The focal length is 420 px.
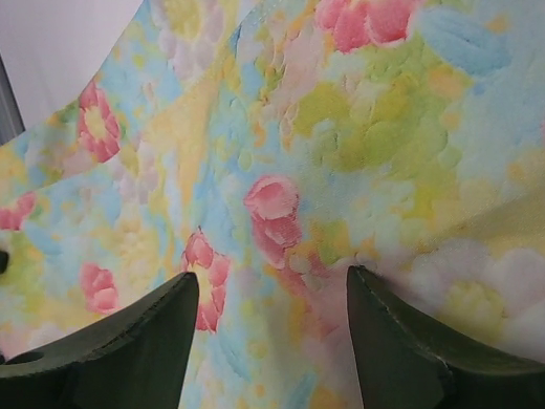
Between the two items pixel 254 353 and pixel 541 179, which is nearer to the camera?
pixel 541 179

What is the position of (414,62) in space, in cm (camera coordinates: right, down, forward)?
(3.9, -3.9, 11.4)

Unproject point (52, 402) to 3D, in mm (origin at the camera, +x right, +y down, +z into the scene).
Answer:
(-31, 28, 57)

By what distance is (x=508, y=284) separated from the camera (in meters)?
0.10

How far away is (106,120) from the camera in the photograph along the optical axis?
0.801 feet

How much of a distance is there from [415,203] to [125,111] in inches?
6.82

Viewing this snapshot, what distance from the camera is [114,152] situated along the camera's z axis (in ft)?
0.80

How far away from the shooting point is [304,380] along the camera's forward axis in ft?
0.50

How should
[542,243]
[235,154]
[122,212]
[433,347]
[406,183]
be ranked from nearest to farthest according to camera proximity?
[433,347], [542,243], [406,183], [235,154], [122,212]

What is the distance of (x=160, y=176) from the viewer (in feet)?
0.71

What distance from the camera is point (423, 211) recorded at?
116 millimetres

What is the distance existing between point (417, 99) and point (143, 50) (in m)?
0.15

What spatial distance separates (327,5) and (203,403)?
182 mm

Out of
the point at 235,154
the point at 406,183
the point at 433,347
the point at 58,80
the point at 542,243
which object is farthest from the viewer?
the point at 58,80

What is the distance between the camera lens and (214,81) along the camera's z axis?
0.18 metres

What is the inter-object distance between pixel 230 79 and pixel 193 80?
0.03 m

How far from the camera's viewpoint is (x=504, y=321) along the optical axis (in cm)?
10.3

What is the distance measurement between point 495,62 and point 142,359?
0.354ft

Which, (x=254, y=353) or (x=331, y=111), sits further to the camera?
(x=254, y=353)

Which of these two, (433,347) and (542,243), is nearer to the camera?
(433,347)

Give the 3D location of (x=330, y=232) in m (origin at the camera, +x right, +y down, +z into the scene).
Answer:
(0.020, 0.010, 0.141)

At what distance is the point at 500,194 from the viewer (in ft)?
0.33

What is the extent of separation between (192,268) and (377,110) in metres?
0.12
